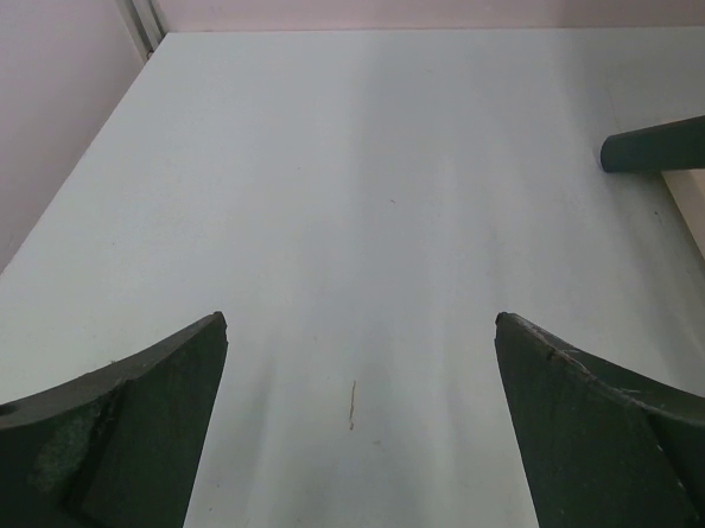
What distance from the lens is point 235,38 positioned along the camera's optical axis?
48.9 cm

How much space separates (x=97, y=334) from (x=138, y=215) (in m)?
0.095

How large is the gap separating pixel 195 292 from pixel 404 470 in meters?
0.156

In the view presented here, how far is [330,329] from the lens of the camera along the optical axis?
0.253m

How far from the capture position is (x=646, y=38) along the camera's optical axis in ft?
1.480

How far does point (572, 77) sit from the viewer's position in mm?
409

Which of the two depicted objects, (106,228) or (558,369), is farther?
(106,228)

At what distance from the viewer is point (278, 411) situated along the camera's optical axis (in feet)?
0.742

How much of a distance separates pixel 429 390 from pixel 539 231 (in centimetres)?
13.1

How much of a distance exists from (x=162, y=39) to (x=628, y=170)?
1.575 feet

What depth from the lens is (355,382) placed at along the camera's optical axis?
232mm

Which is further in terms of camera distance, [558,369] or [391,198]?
[391,198]

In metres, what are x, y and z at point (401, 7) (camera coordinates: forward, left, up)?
(0.480, -0.051, 0.264)

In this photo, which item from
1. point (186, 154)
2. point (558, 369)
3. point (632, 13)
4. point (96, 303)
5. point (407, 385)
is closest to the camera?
point (558, 369)

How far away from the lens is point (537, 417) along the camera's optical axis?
0.113m

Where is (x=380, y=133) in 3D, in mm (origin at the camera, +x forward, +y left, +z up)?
(368, -22, 103)

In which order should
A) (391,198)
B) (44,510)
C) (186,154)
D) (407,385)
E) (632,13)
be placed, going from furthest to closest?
1. (632,13)
2. (186,154)
3. (391,198)
4. (407,385)
5. (44,510)

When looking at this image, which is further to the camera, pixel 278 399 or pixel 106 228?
pixel 106 228

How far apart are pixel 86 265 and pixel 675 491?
0.320 meters

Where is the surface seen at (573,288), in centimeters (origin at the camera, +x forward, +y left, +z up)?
(25.8, -12.5, -1.4)

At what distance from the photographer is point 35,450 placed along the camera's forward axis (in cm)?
6.5

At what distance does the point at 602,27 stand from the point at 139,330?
514 mm

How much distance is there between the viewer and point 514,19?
0.479 metres
